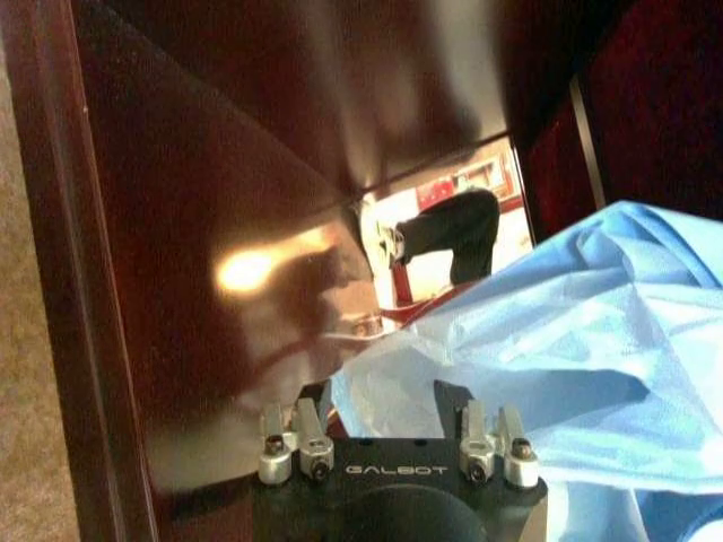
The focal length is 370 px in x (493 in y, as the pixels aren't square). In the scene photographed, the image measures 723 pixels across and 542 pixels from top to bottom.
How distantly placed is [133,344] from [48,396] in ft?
0.26

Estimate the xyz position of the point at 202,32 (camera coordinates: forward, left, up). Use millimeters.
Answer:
(410, 182, 203)

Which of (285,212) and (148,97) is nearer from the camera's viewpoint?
(148,97)

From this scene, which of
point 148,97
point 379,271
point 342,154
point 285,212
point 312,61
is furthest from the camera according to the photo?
point 379,271

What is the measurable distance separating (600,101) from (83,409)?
832mm

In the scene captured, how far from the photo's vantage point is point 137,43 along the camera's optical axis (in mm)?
384

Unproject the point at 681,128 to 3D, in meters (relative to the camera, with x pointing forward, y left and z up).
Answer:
(0.487, -0.421, 0.146)

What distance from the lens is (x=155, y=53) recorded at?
408 millimetres

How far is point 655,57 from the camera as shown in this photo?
1.662 ft

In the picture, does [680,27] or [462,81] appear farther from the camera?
[462,81]

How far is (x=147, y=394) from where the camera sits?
323 millimetres

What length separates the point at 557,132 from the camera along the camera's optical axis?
3.005ft

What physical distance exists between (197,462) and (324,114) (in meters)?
0.48

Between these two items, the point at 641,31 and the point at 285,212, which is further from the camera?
the point at 285,212

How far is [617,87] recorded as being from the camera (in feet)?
2.01

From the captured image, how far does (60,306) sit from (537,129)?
1.11m

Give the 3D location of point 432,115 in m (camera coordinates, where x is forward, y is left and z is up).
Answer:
(0.819, -0.148, 0.265)

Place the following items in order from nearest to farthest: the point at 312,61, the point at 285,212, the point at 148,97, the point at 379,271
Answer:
the point at 148,97, the point at 312,61, the point at 285,212, the point at 379,271

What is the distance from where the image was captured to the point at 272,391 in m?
0.54

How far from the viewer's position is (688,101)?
0.47 m

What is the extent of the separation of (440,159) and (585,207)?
46.3 centimetres

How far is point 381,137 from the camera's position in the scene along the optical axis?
0.85m

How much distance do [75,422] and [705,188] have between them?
0.73 meters
